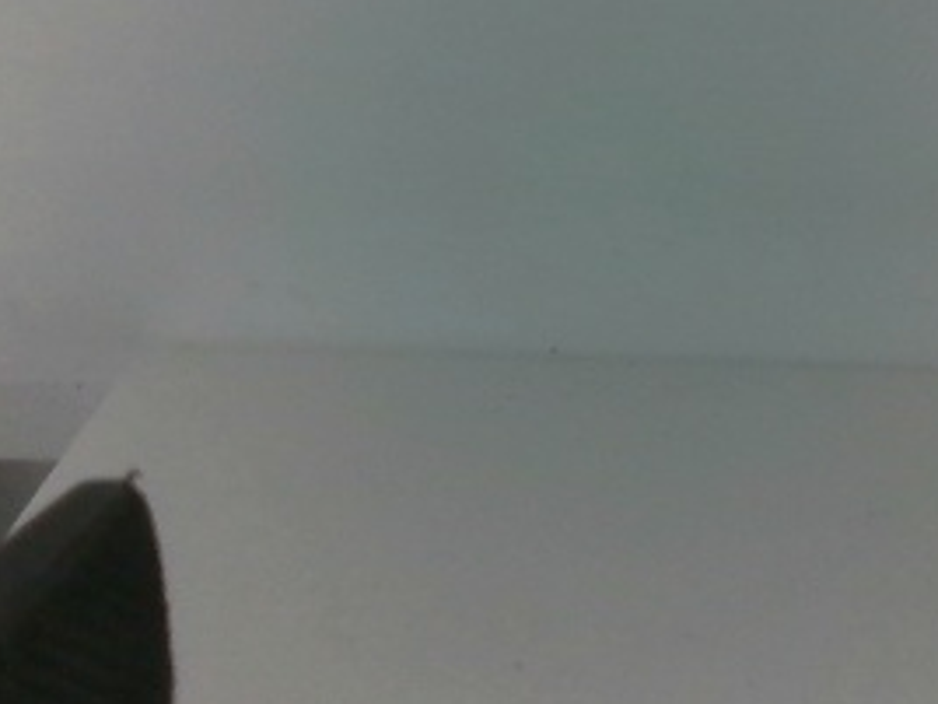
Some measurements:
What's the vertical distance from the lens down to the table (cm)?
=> It's 27.9 cm up.
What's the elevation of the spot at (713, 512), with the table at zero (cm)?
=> Its height is 0.0 cm.
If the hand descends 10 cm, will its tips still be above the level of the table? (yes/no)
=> Yes.
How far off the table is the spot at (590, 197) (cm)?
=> It's 7.2 cm up.
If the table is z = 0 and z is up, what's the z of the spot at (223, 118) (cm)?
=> Its height is 10.1 cm.
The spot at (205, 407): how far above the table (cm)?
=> Its height is 0.0 cm.
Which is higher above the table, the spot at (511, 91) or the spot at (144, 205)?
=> The spot at (511, 91) is higher.
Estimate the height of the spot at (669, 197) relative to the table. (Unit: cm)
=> Its height is 7.3 cm.
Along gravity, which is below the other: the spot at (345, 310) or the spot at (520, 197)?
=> The spot at (345, 310) is lower.
